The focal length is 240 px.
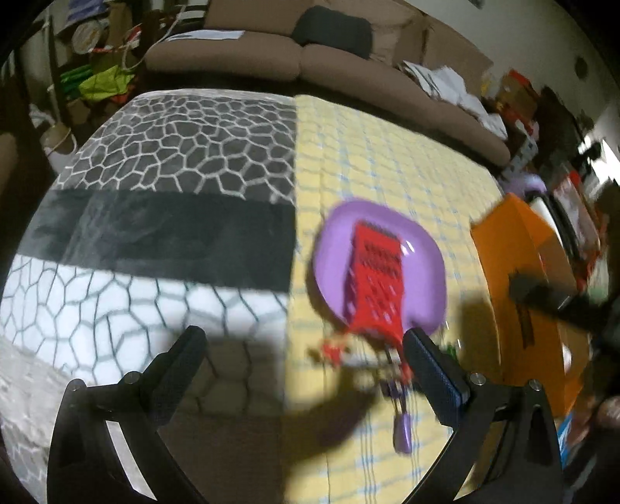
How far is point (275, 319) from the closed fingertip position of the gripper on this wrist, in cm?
4.5

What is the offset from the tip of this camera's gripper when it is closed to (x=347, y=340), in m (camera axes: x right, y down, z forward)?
(0.032, 0.029, 0.041)

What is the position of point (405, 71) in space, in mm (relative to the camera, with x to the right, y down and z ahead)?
(530, -982, 893)

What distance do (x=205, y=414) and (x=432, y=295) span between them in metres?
0.219

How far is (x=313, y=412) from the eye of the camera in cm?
14.0

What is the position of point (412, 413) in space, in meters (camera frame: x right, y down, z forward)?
(0.089, 0.128, 0.152)

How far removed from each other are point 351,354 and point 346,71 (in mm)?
892

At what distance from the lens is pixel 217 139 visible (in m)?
0.252

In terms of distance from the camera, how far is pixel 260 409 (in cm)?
13.4

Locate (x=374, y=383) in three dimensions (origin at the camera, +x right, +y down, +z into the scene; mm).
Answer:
(54, 96, 159)

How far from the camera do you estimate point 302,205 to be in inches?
8.96

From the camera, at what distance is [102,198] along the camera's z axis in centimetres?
17.5

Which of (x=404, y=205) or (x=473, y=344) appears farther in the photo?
(x=404, y=205)

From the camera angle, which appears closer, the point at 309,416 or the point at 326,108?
the point at 309,416

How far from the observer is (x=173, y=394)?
6.6 cm

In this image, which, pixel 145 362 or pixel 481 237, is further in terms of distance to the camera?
pixel 481 237

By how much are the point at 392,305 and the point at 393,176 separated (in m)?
0.204

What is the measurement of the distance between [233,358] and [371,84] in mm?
930

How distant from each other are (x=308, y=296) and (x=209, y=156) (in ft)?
0.616

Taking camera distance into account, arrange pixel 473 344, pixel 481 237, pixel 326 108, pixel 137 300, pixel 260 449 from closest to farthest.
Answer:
pixel 260 449 → pixel 137 300 → pixel 473 344 → pixel 481 237 → pixel 326 108

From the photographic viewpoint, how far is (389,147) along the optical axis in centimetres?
34.1

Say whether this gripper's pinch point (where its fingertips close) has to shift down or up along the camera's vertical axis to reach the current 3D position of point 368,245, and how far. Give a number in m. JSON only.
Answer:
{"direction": "up", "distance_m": 0.045}

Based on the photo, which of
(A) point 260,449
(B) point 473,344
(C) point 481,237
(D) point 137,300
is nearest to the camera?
(A) point 260,449

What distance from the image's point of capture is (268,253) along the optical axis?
0.639 feet

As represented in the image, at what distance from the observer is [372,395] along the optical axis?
0.506 feet

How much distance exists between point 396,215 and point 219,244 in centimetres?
17.1

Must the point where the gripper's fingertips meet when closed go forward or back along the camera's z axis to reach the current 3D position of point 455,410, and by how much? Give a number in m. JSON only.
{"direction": "back", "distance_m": 0.076}
